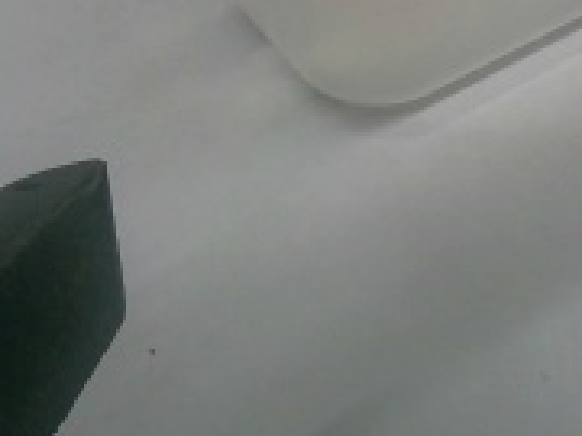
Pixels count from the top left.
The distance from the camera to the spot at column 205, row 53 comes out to 18.7 centimeters.
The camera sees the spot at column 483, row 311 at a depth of 13.2 centimeters.
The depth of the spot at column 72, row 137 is 17.4 centimeters.
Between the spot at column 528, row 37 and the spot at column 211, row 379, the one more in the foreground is the spot at column 211, row 379.
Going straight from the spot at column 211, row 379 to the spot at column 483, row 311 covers 5.3 centimeters.
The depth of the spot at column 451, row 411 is 12.2 centimeters.
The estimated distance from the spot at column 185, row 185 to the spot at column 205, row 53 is 4.5 centimeters.
